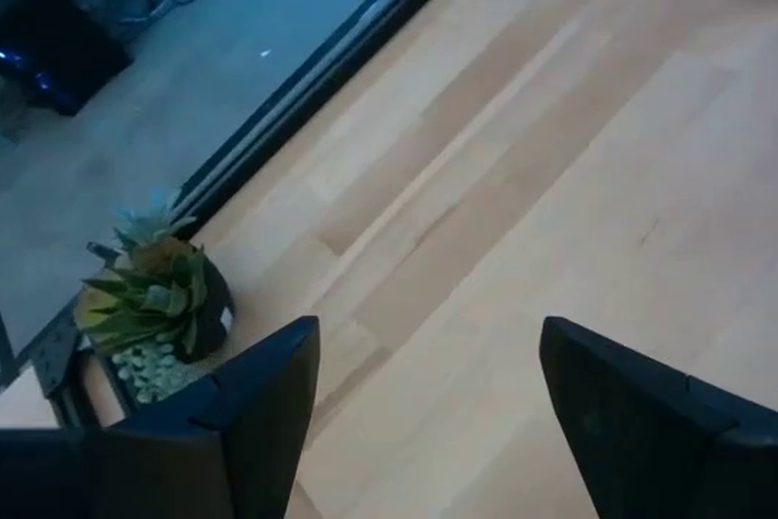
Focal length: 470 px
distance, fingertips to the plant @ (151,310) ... 26 centimetres.
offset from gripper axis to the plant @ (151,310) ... 17 centimetres left; 8 centimetres down.
